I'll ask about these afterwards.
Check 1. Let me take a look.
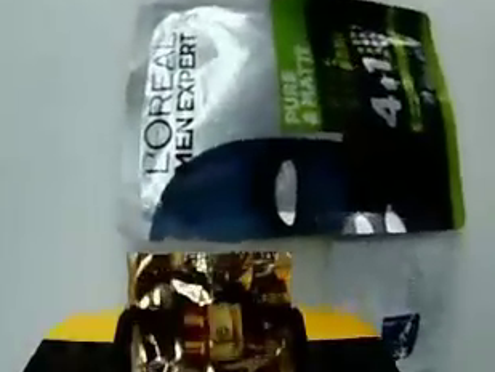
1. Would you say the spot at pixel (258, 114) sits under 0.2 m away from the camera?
Yes
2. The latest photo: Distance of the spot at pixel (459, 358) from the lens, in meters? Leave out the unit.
0.134
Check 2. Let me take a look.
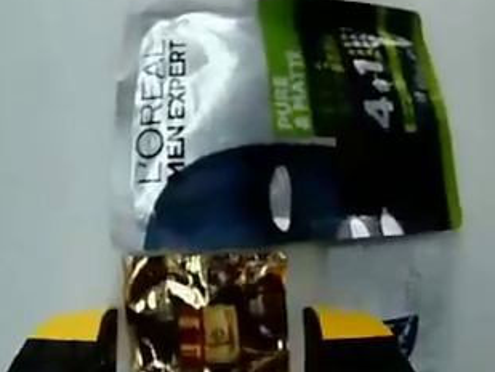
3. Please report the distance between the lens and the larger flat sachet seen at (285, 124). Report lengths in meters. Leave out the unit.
0.136
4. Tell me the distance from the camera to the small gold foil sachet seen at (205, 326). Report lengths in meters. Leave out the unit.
0.118
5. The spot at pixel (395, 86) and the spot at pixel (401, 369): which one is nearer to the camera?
spot at pixel (401, 369)
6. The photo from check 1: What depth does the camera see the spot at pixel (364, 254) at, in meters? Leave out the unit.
0.135
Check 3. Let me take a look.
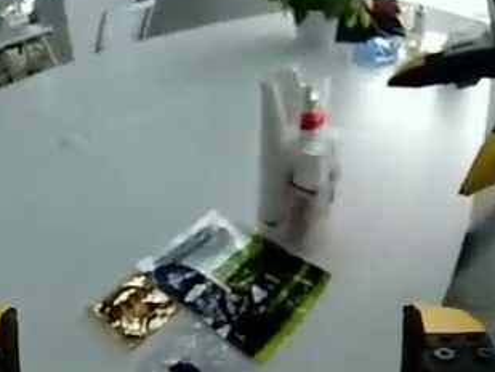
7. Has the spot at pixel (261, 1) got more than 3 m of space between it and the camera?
No
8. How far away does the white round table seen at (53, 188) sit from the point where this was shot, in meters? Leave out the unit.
0.430
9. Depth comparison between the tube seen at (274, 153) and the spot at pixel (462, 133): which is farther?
spot at pixel (462, 133)
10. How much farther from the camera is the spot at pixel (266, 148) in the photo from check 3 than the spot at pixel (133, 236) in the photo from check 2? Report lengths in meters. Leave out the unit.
0.166
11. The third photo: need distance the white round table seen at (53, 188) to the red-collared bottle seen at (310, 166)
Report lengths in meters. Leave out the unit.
0.358
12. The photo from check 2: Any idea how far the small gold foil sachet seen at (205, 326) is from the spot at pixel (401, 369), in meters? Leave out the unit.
0.072
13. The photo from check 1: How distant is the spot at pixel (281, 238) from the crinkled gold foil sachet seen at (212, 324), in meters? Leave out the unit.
0.043
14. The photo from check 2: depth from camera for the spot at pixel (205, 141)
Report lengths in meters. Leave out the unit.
0.132
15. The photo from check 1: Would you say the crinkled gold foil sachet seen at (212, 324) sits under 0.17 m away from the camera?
Yes
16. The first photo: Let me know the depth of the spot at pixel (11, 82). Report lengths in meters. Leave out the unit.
0.130
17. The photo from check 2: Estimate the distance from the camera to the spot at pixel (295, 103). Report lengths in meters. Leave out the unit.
0.138
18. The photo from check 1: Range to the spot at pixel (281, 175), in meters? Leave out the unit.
0.133
